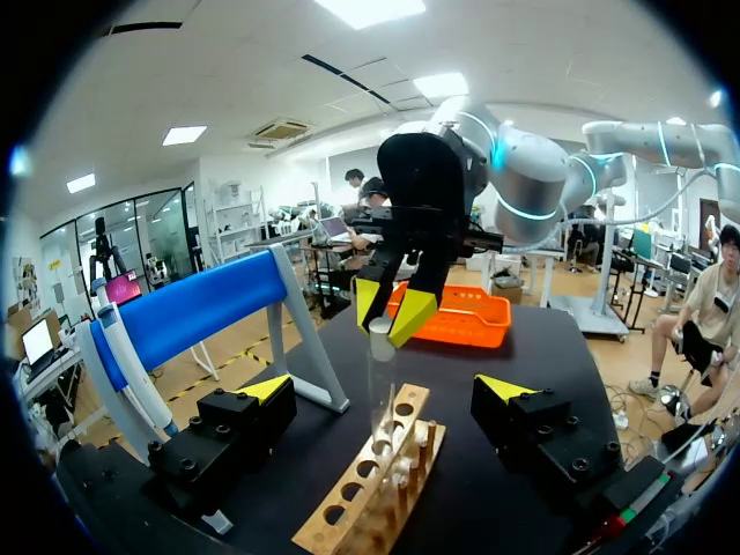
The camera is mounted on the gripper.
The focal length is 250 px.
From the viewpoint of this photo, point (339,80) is 2.036 m away.
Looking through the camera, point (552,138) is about 3.422 m away.
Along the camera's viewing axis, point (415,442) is 0.286 m out.
